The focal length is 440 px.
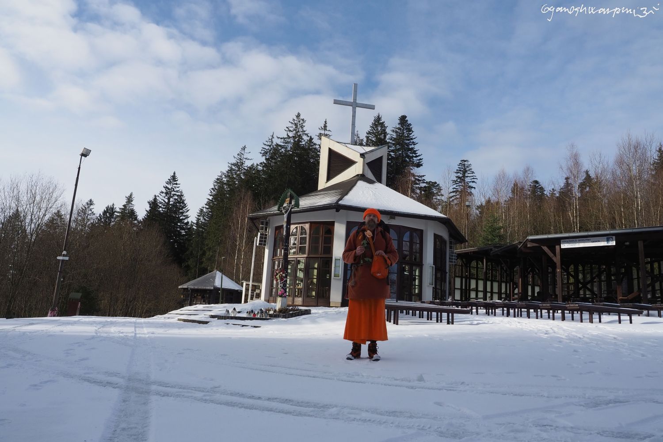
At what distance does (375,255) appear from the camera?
5.47 m

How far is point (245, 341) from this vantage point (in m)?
7.09

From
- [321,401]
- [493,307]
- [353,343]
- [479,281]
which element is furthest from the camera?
[479,281]

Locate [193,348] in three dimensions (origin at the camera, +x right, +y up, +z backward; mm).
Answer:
(-1835, -1706, -5859)

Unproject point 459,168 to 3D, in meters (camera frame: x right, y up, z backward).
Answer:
(13.91, 5.74, -47.78)

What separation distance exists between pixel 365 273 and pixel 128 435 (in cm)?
357

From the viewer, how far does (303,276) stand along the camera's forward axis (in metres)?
17.8

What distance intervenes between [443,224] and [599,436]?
58.7 ft

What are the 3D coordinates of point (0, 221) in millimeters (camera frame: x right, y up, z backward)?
(-19697, -39, -26172)

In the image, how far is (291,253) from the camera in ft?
60.0

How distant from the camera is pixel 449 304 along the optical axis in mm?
15648

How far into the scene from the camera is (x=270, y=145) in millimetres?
47812

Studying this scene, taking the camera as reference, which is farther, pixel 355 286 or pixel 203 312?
pixel 203 312

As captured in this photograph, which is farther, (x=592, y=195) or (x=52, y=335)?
(x=592, y=195)

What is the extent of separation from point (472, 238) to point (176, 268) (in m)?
29.7

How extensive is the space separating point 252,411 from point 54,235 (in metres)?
32.6

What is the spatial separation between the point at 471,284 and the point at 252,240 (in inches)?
770

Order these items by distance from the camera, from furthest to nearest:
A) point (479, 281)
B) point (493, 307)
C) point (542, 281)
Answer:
point (479, 281)
point (542, 281)
point (493, 307)

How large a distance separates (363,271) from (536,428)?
308 cm

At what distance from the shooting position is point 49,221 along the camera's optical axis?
28.7 metres

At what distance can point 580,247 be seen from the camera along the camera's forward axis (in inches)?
746

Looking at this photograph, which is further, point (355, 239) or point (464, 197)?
point (464, 197)

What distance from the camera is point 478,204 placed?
3928cm
